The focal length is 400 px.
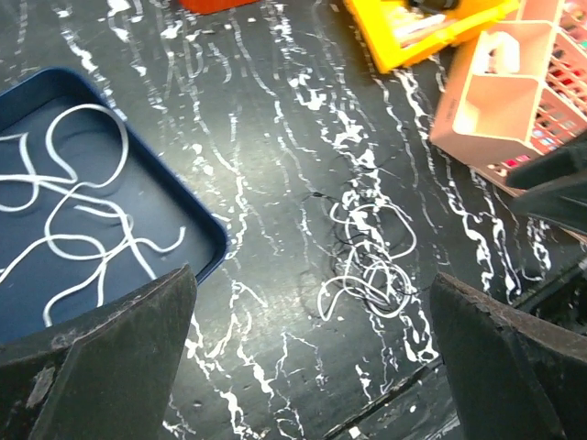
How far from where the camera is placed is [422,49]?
1.314 feet

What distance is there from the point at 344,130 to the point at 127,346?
36.9 cm

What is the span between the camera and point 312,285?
400mm

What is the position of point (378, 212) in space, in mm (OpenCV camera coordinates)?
(95, -9, 437)

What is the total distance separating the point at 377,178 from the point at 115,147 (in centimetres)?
26.4

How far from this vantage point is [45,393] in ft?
0.226

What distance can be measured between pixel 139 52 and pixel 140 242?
0.555ft

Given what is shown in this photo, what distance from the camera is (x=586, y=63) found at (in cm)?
47.2

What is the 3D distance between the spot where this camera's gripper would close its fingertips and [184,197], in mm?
214

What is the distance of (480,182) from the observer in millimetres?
498

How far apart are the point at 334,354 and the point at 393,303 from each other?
0.290 feet

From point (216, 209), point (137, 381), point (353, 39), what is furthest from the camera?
point (353, 39)

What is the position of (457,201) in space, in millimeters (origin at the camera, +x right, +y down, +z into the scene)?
(203, -23, 481)

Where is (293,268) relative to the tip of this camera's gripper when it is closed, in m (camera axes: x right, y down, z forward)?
(-0.006, 0.029, 0.245)

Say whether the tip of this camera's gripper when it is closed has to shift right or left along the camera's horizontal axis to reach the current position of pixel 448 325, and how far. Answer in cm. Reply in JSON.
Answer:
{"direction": "right", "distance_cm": 4.3}

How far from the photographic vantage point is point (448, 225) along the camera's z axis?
1.551 ft

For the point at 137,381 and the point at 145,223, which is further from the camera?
the point at 145,223

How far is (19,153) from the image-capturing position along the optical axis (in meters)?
0.316

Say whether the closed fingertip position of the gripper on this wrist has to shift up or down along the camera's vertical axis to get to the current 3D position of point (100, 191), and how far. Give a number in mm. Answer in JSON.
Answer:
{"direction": "up", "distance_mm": 43}

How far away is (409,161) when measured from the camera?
0.460 m

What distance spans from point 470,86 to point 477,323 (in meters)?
0.455

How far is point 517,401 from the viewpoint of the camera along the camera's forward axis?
0.260 feet

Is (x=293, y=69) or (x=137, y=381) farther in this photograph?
(x=293, y=69)

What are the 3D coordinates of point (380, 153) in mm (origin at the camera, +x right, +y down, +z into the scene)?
(98, -75, 445)

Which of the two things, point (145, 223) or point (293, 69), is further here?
point (293, 69)

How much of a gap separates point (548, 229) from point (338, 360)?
0.367 m

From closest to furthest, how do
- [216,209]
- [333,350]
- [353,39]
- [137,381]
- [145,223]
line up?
[137,381], [145,223], [216,209], [333,350], [353,39]
